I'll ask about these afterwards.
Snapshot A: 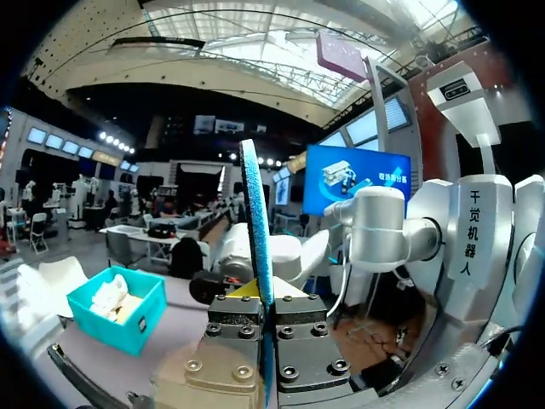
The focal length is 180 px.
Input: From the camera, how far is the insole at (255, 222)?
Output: 9cm.
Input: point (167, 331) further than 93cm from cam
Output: No.
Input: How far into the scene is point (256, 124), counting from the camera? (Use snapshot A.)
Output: 508cm.
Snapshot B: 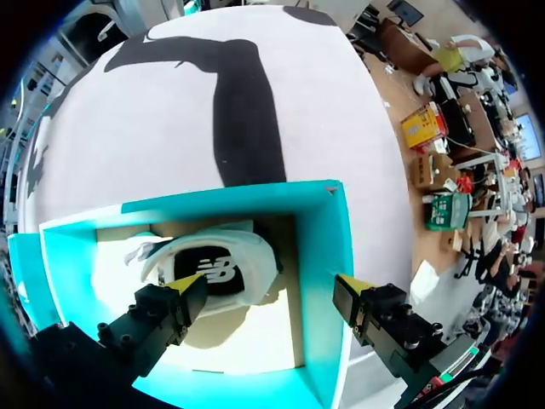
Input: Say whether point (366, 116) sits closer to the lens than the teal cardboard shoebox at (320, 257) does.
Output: No.
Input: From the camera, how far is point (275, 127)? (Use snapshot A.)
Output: 522cm.
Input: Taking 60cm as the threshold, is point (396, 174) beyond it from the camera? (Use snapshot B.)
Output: No.
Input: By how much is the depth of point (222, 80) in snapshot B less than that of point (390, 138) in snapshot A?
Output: 194cm.
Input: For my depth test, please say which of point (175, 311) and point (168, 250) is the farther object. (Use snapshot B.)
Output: Point (168, 250).
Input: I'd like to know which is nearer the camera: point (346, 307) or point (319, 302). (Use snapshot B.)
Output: Point (346, 307).
